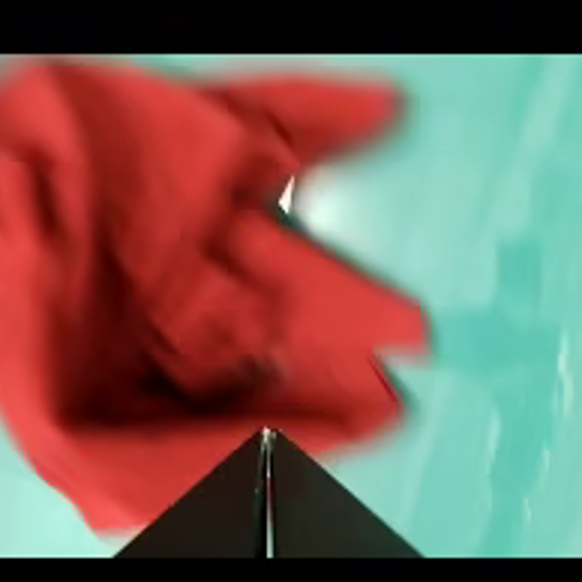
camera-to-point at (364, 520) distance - 115 millimeters
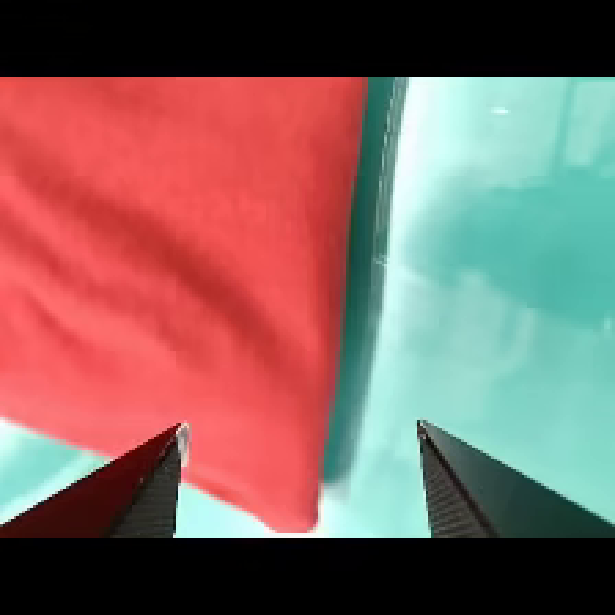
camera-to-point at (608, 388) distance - 191 millimeters
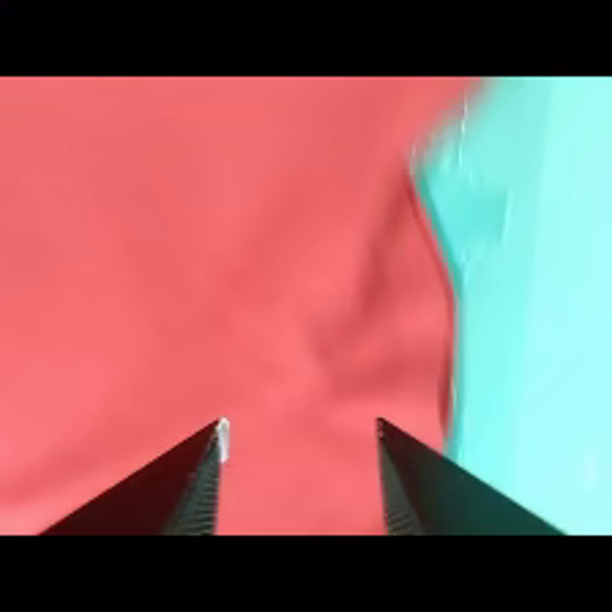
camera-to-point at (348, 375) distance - 299 millimeters
